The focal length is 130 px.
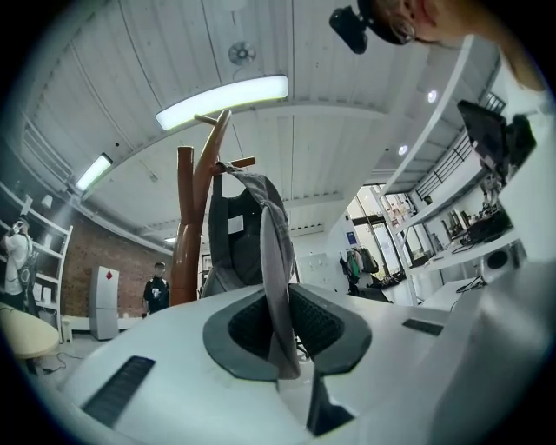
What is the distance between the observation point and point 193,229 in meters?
0.140

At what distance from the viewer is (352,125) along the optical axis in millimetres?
1359

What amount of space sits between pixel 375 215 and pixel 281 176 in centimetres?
446.9

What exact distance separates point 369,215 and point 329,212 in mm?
2291

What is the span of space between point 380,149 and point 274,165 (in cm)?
163.9

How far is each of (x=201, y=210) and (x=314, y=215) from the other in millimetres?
3572

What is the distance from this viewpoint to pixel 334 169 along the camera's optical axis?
208.4 centimetres

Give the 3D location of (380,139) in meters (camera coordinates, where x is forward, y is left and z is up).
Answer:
(1.406, -1.445, 1.180)

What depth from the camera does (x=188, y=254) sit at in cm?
12.7

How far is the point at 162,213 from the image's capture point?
2362mm

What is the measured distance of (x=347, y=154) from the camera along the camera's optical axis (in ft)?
5.905

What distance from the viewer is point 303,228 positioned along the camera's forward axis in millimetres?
4196

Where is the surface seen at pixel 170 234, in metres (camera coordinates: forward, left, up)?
(2.946, 2.952, -0.332)

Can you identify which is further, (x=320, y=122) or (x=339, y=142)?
(x=339, y=142)

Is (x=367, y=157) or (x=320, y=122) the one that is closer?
(x=320, y=122)

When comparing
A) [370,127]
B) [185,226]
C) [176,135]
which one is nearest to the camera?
[185,226]

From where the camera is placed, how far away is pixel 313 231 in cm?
414.1

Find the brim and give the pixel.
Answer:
(276, 278)
